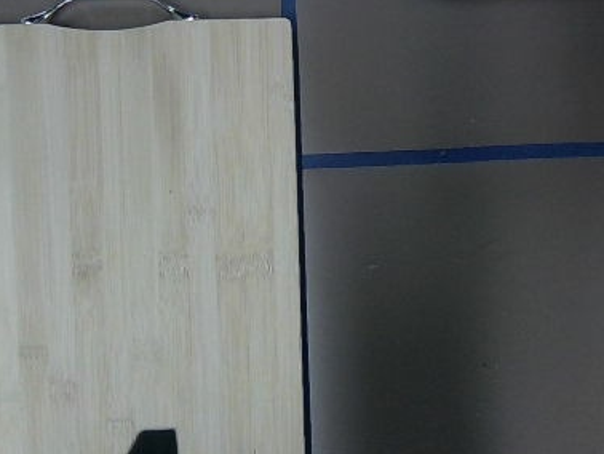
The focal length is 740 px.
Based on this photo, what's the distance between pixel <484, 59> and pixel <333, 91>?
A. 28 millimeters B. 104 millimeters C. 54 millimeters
B. 104 millimeters
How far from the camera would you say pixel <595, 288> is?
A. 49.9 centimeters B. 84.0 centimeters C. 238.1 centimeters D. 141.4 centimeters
A. 49.9 centimeters
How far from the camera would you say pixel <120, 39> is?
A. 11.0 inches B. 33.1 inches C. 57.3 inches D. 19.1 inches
D. 19.1 inches
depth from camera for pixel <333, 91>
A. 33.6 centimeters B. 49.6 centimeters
B. 49.6 centimeters
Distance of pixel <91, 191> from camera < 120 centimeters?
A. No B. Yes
B. Yes
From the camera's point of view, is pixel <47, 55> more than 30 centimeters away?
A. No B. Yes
B. Yes
